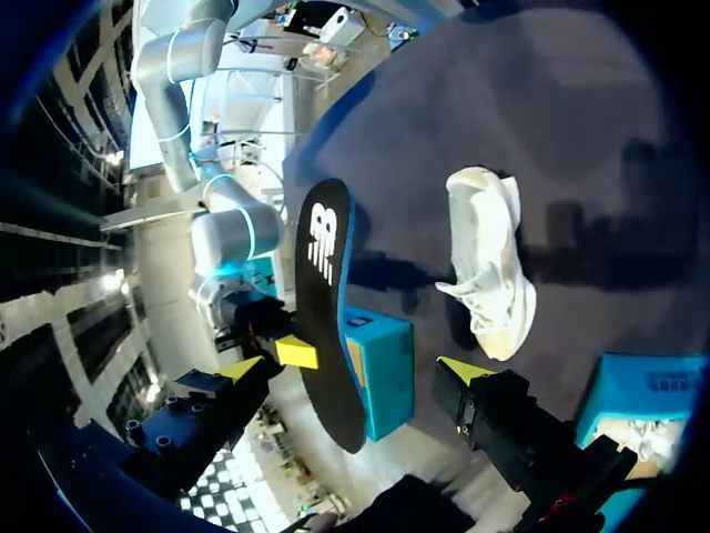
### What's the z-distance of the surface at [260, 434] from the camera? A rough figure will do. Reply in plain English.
The surface at [260, 434] sits 583 centimeters from the camera.

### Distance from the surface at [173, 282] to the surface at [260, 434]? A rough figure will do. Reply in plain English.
The real-world distance between the surface at [260, 434] and the surface at [173, 282] is approximately 547 centimeters.

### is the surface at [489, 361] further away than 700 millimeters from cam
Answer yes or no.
no

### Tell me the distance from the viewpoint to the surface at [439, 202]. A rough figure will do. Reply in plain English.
Along the camera's viewing axis, the surface at [439, 202] is 40 centimeters out.

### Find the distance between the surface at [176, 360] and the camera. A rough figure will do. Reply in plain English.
The range from the camera to the surface at [176, 360] is 558 centimeters.

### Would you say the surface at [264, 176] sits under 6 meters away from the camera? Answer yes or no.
yes

